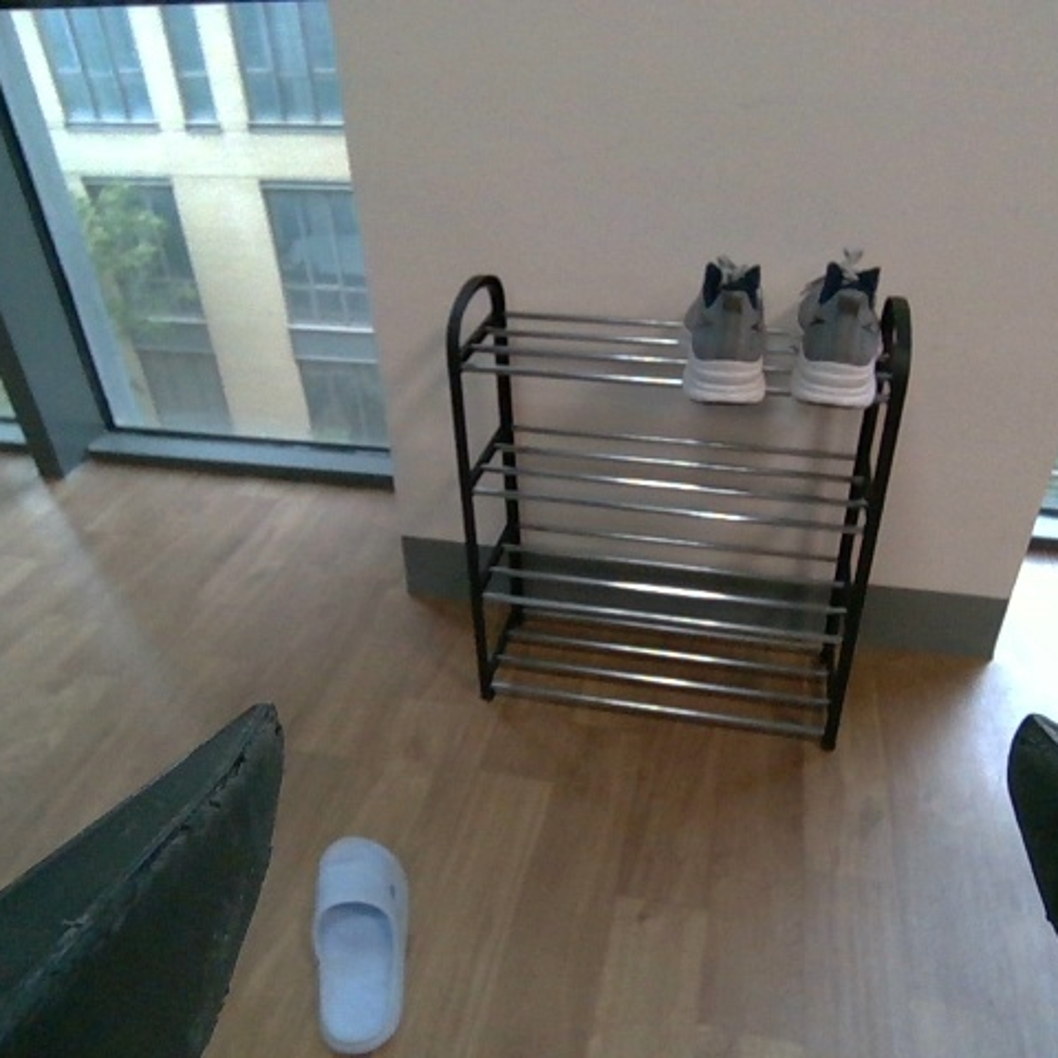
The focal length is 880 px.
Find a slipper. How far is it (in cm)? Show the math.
Pixel: (360, 937)
Opposite edges: (313, 944), (406, 947)
Span in the image = √((406 − 313)² + (947 − 944)²) = 93 px
Real span ≈ 9.2 cm
Distance = focal length × real span / span in the image = 880 × 9.2 / 93 = 87.1 cm
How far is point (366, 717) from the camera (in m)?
1.154
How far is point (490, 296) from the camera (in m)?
1.036
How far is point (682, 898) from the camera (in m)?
0.920
